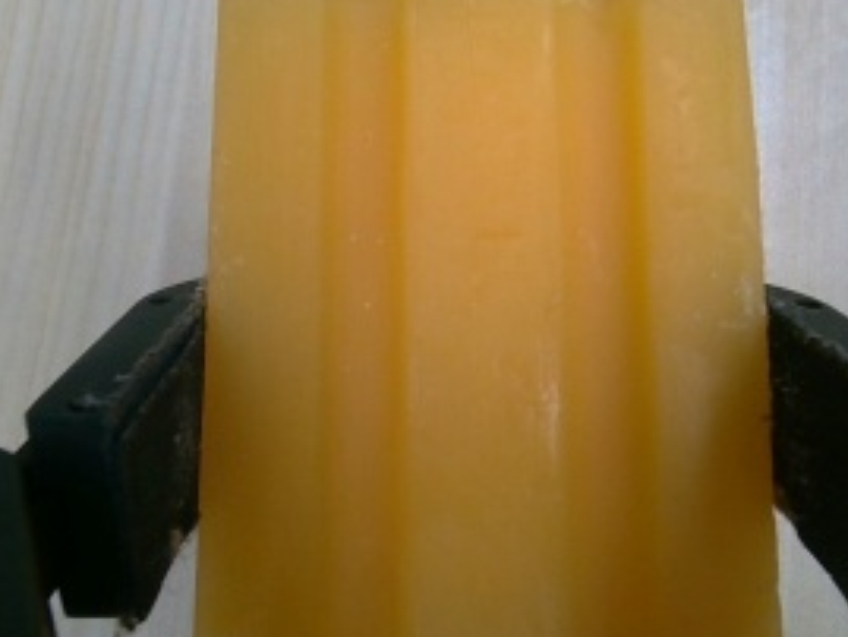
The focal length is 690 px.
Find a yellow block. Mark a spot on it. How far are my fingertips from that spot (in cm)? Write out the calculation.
Where the fingertips would meet: pixel (471, 323), depth ~ 11.4 cm
Yellow block: pixel (483, 490), depth ~ 7.4 cm
Forward = object depth - fingertip depth = 7.4 - 11.4 = -4.0 cm
Right of the fingertips ~ -0.2 cm
Down from the fingertips ~ 1.6 cm
Straight-line distance = sqrt(forward**2 + right**2 + down**2) = sqrt((-4.0)**2 + (-0.2)**2 + 1.6**2) = 4.3 cm
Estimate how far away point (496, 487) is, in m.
0.074
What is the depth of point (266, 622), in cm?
7.4
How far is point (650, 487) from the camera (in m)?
0.075
